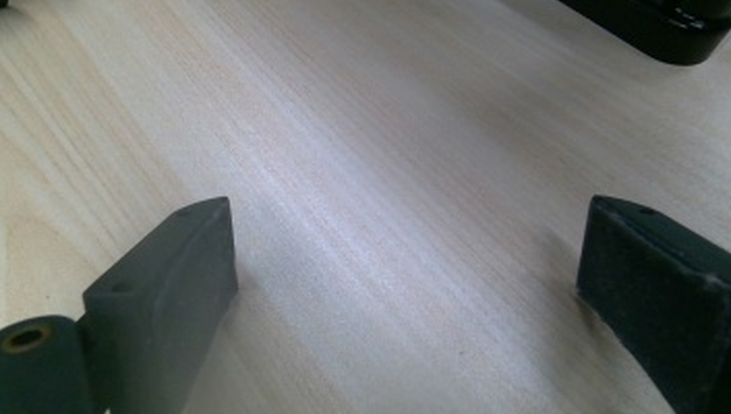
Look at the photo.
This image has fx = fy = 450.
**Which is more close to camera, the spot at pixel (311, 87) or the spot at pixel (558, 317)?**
the spot at pixel (558, 317)

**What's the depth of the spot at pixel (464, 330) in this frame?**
9.8 centimeters

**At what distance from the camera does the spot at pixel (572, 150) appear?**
11.9 centimeters

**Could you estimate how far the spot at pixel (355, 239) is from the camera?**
10.9 centimeters

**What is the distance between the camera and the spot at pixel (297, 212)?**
11.2 centimeters

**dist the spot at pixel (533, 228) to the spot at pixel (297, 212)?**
5.8 centimeters

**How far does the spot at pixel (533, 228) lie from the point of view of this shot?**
10.9 centimeters

